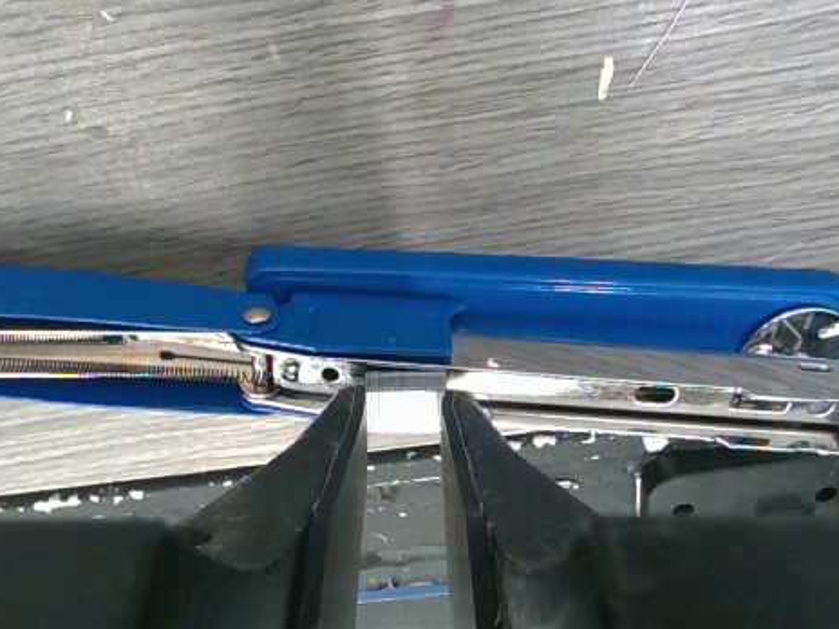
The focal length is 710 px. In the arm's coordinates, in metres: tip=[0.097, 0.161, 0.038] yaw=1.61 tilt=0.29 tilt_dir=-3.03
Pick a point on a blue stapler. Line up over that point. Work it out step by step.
Blue stapler: pixel (736, 358)
Going straight down, the gripper lands at: (405, 396)
Error right in the image ~ 0.074 m
Error up in the image ~ 0.003 m
Image right, in the arm's axes = (cos(yaw), sin(yaw)) = (cos(1.61), sin(1.61)) = (-0.039, 0.999)
Image up, in the arm's axes = (-sin(yaw), cos(yaw)) = (-0.999, -0.039)
Move = error right * image right + error up * image up = 0.074 * (-0.039, 0.999) + 0.003 * (-0.999, -0.039) = (-0.006, 0.074) m
Target = tip + move = (0.097, 0.161) + (-0.006, 0.074) = (0.091, 0.235) m
Length of the move = sqrt((-0.006)**2 + 0.074**2) = 0.074 m
Lined up before moving (within 0.02 m)? 0.074 >= 0.02, so no
